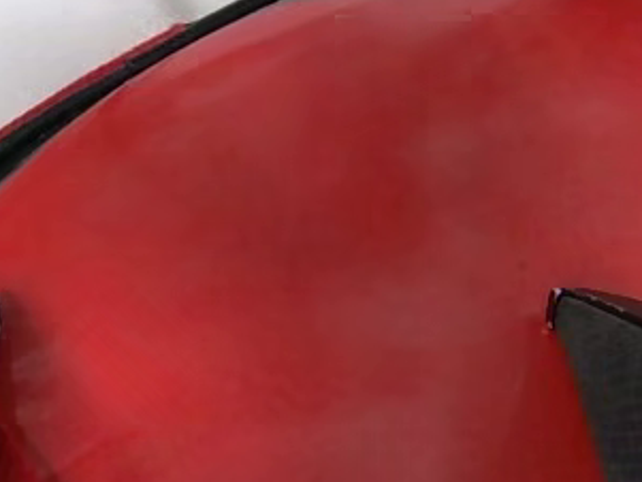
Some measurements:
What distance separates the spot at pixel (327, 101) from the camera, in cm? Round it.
Somewhere near 12 cm.
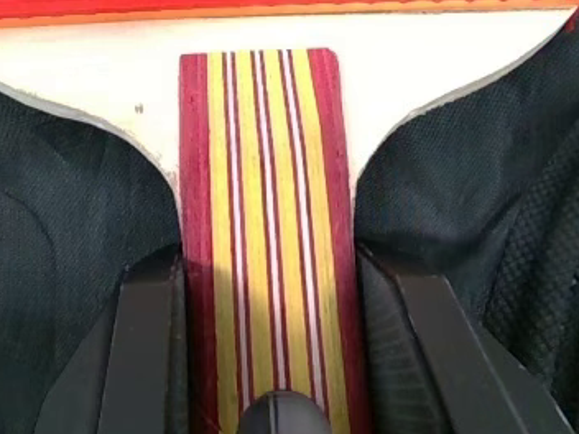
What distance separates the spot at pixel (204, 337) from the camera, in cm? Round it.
Somewhere near 8 cm.
